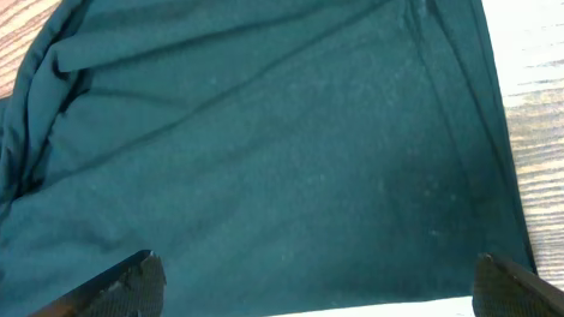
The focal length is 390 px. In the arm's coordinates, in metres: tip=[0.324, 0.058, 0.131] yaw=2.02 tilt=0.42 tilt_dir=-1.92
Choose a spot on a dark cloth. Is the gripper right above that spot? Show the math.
Dark cloth: at (246, 126)
Where the gripper would land: (390, 159)
Gap right in the image ≈ -0.095 m
Gap up in the image ≈ 0.016 m
Image right, in the arm's axes = (cos(yaw), sin(yaw)) = (cos(2.02), sin(2.02)) = (-0.434, 0.901)
Image up, in the arm's axes = (-sin(yaw), cos(yaw)) = (-0.901, -0.434)
Move = gap right * image right + gap up * image up = -0.095 * (-0.434, 0.901) + 0.016 * (-0.901, -0.434) = (0.027, -0.093) m
Target = tip + move = (0.324, 0.058) + (0.027, -0.093) = (0.351, -0.035) m
Length of the move = sqrt(0.027^2 + (-0.093)^2) = 0.097 m
Lined up (within 0.02 m)? 0.097 >= 0.02, so no
